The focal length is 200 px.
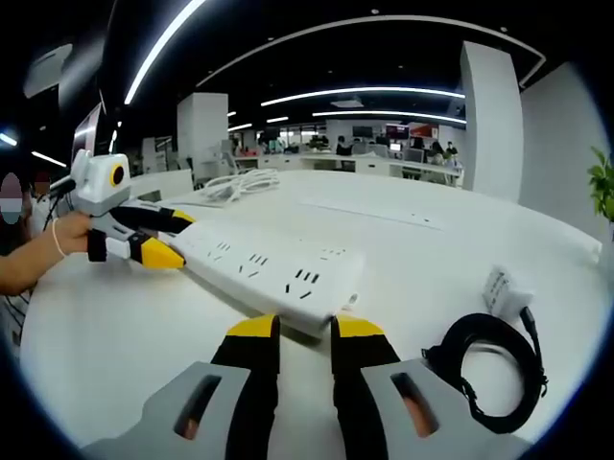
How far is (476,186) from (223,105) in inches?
206.49

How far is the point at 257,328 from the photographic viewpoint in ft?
0.31

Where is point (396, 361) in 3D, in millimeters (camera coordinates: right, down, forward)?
(39, 57, 66)

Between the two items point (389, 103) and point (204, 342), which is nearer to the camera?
point (204, 342)

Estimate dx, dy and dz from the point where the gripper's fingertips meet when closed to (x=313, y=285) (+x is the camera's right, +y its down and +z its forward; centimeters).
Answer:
(-0.6, -1.6, 1.1)

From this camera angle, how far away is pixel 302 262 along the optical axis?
160mm

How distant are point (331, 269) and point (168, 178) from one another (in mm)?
2154

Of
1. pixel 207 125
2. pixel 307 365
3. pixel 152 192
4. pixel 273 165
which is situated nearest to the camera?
pixel 307 365

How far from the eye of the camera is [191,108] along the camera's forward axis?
3433mm

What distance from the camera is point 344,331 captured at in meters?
0.09

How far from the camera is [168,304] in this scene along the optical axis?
0.14 meters

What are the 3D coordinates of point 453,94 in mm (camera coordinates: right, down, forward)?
(3022, -2762, 2605)

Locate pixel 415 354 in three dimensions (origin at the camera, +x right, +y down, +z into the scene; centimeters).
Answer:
(7.2, 8.2, 9.9)

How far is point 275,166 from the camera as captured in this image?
2883 millimetres

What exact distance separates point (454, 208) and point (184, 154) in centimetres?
499.7

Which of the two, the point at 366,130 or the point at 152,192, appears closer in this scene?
the point at 152,192

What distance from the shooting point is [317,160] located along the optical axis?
2.74 m

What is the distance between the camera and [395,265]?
7.80 inches

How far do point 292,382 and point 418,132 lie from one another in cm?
593.5

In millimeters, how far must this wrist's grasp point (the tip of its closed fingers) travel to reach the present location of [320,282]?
22

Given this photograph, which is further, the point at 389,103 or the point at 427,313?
the point at 389,103

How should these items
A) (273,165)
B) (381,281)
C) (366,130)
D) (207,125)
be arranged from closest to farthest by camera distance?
(381,281), (273,165), (207,125), (366,130)

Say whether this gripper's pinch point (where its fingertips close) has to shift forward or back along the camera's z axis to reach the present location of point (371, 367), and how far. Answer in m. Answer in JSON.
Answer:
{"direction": "back", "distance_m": 0.064}

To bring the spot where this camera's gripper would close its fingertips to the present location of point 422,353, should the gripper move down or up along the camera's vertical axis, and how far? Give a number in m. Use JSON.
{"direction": "down", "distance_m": 0.025}

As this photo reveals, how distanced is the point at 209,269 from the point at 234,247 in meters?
0.03

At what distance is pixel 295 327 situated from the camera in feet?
0.39

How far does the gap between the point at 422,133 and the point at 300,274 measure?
5.88 metres
